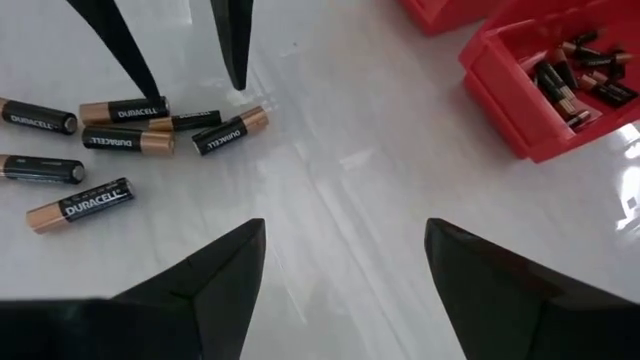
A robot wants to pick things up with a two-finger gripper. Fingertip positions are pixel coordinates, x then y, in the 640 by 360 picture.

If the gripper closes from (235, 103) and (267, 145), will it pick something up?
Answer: Yes

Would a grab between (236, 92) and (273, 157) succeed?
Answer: Yes

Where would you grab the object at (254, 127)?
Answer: [[233, 180], [245, 86]]

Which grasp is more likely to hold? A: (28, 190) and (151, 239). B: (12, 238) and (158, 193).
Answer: B

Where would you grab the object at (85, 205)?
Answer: [[25, 237], [144, 181]]

